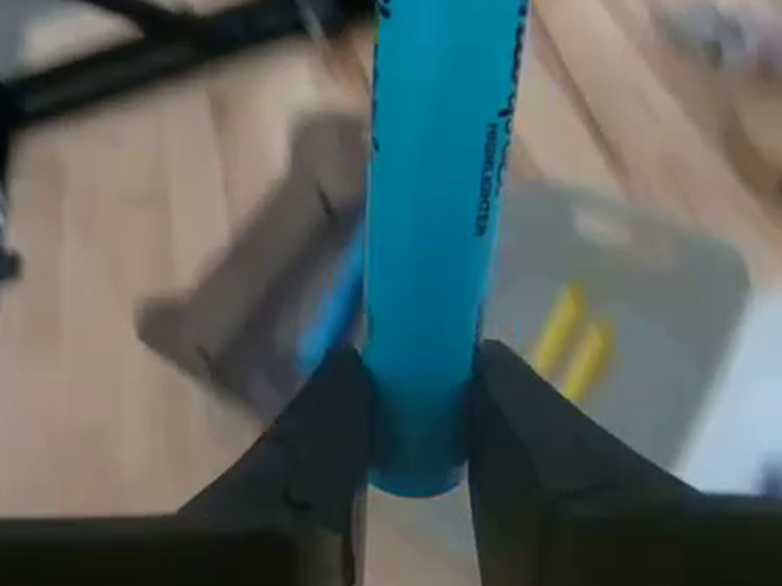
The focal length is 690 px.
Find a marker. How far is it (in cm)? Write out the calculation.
Location: (443, 108)
Opposite edges: (370, 179), (500, 188)
Span in the image = √((500 − 370)² + (188 − 179)²) = 130 px
Real span ≈ 1.6 cm
Distance from the camera = focal length × real span / span in the image = 690 × 1.6 / 130 = 8.5 cm
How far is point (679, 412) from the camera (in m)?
0.368
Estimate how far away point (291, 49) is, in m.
0.632
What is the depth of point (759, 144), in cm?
42.3
